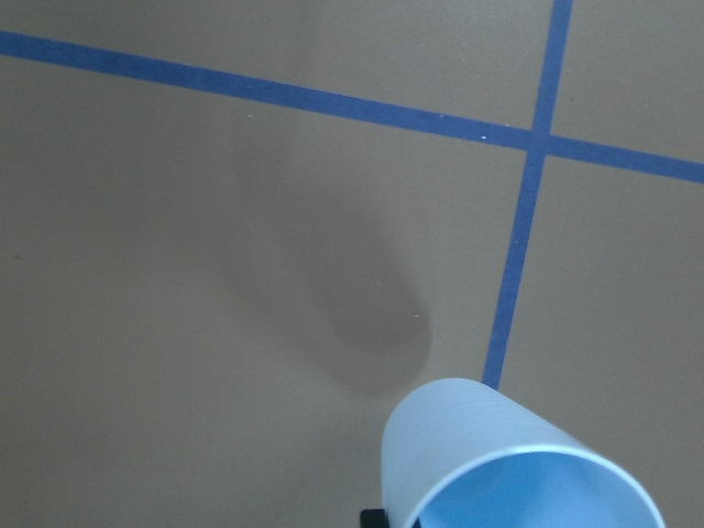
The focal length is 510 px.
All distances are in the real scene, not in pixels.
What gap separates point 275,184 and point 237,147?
24 mm

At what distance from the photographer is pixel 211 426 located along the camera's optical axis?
0.829 feet

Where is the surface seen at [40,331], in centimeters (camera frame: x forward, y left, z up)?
(23.6, 14.4, -3.0)

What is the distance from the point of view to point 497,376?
0.882 feet

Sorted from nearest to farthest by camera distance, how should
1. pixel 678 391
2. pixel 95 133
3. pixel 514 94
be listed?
pixel 95 133 < pixel 514 94 < pixel 678 391

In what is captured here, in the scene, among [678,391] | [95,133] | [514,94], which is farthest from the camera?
[678,391]

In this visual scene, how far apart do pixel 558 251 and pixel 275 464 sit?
18.2 centimetres

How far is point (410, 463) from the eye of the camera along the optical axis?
16.2 centimetres

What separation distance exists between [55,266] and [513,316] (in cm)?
22.3

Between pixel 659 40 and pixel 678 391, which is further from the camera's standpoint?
pixel 678 391

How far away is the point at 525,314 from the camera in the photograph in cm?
26.6

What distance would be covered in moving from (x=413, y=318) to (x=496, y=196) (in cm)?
7.4

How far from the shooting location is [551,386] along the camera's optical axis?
27.4 centimetres

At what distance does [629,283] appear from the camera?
0.27 meters

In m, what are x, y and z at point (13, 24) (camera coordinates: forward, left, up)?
(0.217, 0.145, 0.104)

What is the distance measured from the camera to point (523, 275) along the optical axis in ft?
0.86

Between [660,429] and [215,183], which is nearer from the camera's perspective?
[215,183]

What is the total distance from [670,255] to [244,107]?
0.23 m

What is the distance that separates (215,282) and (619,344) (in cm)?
21.5

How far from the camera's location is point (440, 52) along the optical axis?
0.794 feet

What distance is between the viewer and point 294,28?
0.23m

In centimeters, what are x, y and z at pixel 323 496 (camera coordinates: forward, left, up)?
(26.6, 1.5, -12.0)

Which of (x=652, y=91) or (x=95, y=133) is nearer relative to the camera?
(x=95, y=133)
